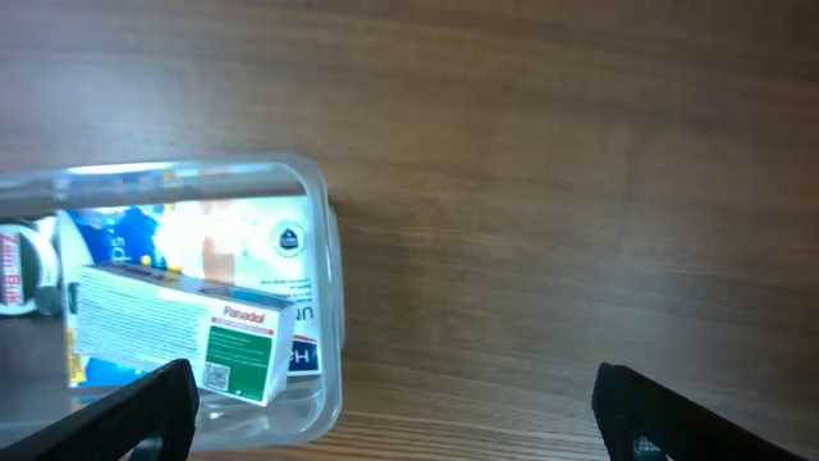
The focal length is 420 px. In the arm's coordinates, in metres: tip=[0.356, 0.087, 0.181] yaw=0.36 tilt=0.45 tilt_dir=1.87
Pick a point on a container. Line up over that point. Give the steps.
Container: pixel (237, 424)
Spot straight below the gripper: (398, 285)
Error right in the image: about -0.079 m
Error up in the image: about -0.060 m
Image right, in the arm's axes = (cos(yaw), sin(yaw)) = (cos(0.36), sin(0.36)) = (0.936, 0.352)
Image up, in the arm's axes = (-sin(yaw), cos(yaw)) = (-0.352, 0.936)
Move = error right * image right + error up * image up = -0.079 * (0.936, 0.352) + (-0.060) * (-0.352, 0.936) = (-0.053, -0.084) m
Goal = tip + move = (0.356, 0.087) + (-0.053, -0.084) = (0.303, 0.003) m
Distance to move = sqrt((-0.053)^2 + (-0.084)^2) = 0.099 m
Lined up to begin with (within 0.02 m)? 0.099 >= 0.02, so no
